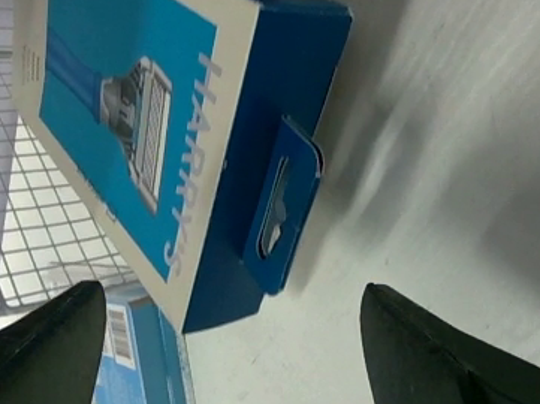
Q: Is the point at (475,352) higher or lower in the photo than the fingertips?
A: lower
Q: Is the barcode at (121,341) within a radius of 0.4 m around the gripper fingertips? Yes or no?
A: yes
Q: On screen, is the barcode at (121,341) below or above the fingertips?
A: below
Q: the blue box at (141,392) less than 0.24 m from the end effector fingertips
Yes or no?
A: yes
